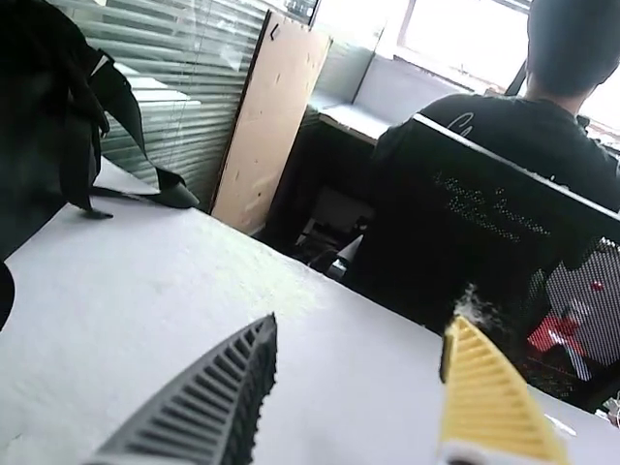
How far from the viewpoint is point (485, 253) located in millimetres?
602

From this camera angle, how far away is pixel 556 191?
0.527 m

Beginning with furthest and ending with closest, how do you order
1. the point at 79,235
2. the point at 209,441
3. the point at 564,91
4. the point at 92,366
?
the point at 564,91, the point at 79,235, the point at 92,366, the point at 209,441

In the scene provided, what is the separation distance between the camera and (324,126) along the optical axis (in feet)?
5.906

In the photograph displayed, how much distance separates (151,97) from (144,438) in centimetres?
79.3

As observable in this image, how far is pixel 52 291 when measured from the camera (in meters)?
0.361

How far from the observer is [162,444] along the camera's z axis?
0.259ft

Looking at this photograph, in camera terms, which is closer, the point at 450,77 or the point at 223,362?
the point at 223,362

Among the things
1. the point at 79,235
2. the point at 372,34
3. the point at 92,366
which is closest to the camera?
the point at 92,366

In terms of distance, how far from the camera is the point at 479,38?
2103 millimetres

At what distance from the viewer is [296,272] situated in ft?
1.724

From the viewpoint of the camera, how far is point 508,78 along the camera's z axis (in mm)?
2098

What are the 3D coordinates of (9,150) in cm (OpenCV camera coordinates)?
(-26.4, -7.2, 38.2)

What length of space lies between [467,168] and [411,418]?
1.052 feet

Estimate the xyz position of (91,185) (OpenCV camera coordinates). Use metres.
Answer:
(-0.248, -0.054, 0.495)

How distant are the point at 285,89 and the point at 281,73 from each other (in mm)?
72

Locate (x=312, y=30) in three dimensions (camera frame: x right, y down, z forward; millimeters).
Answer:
(4, -559, 1208)

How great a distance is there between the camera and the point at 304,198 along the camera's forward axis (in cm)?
198.8

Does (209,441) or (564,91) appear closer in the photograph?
(209,441)

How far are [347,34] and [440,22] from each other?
2.721 feet

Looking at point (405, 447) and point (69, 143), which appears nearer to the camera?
point (405, 447)

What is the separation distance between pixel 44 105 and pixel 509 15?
218.3 centimetres

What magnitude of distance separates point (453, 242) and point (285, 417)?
381mm
